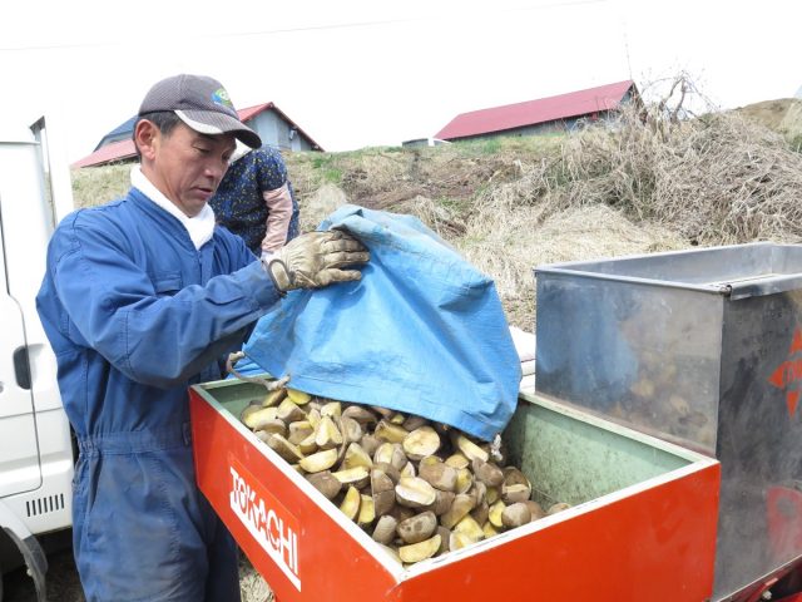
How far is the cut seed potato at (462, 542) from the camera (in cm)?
113.7
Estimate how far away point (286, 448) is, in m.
1.27
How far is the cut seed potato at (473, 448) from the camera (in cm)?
134.7
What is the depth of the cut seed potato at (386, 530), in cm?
111.2
